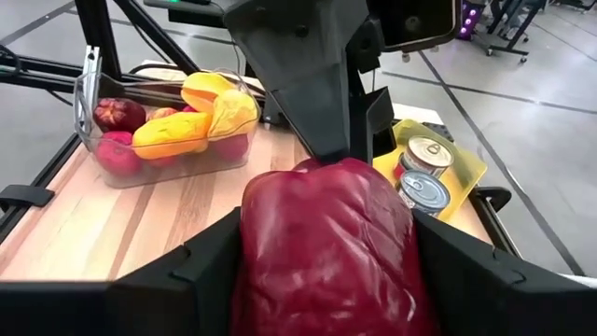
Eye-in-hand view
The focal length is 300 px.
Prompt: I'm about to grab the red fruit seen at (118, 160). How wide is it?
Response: 50 millimetres

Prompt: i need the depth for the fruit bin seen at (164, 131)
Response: 434 millimetres

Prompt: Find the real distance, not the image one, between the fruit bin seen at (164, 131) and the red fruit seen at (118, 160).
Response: 75 millimetres

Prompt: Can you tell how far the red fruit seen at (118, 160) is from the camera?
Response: 428 millimetres

